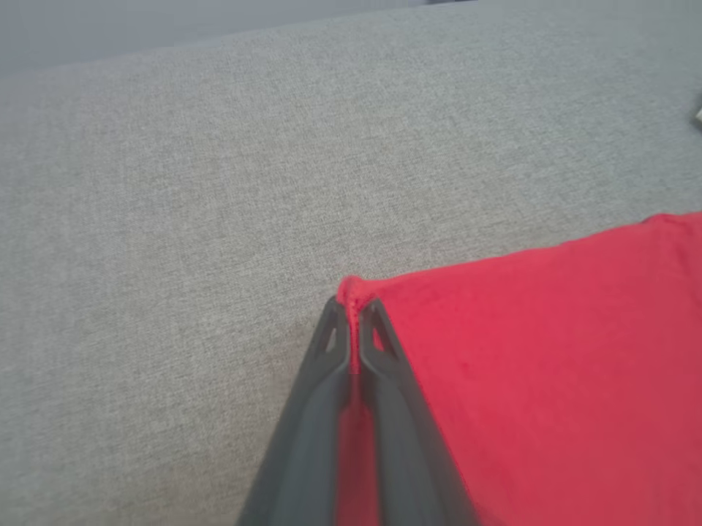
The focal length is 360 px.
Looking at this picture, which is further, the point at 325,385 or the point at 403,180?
the point at 403,180

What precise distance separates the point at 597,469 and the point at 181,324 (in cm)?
15.9

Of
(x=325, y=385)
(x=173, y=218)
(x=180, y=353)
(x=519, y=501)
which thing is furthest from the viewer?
(x=173, y=218)

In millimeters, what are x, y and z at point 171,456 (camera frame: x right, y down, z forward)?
(-61, 66, 118)

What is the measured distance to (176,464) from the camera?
11.7cm

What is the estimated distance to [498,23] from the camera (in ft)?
0.81

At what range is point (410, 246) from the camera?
0.15 m

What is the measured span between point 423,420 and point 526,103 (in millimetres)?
199

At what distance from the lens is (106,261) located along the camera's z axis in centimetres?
14.8

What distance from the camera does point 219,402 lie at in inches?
4.95

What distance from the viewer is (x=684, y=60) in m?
0.23

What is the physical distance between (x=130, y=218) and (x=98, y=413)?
0.08 meters

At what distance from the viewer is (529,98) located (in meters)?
0.20

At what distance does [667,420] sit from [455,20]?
0.26 m

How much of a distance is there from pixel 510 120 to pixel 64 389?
0.23m

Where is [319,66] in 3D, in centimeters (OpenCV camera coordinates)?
(-1.8, -11.3, 21.0)

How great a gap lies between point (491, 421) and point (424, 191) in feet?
0.33

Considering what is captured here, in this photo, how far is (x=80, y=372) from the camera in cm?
12.8

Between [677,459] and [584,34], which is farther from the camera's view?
[584,34]

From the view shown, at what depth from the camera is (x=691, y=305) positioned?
14.3 centimetres

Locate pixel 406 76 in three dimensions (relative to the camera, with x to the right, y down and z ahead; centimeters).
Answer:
(3.1, -10.7, 20.7)

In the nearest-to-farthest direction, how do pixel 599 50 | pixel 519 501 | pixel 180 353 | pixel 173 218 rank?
pixel 519 501, pixel 180 353, pixel 173 218, pixel 599 50
